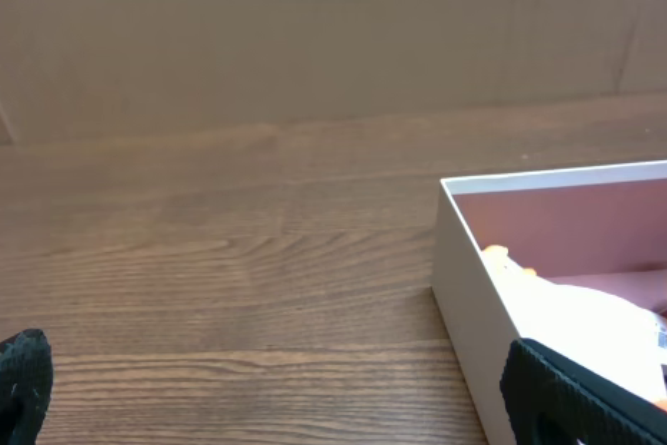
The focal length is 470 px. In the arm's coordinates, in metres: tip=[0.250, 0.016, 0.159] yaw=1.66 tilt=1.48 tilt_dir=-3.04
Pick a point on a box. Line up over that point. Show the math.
Box: pixel (596, 225)
Spot straight below the gripper: below the picture
Offset right in the picture ≈ 0.197 m
Offset up in the picture ≈ 0.184 m
Picture right, in the arm's axes = (cos(yaw), sin(yaw)) = (cos(1.66), sin(1.66)) = (-0.089, 0.996)
Picture up, in the arm's axes = (-sin(yaw), cos(yaw)) = (-0.996, -0.089)
Move = offset right * picture right + offset up * picture up = 0.197 * (-0.089, 0.996) + 0.184 * (-0.996, -0.089) = (-0.201, 0.180) m
New position = tip + move = (0.250, 0.016) + (-0.201, 0.180) = (0.049, 0.196) m
Distance to move = sqrt((-0.201)^2 + 0.180^2) = 0.270 m
Lined up before the move (within 0.02 m)? 0.270 >= 0.02, so no
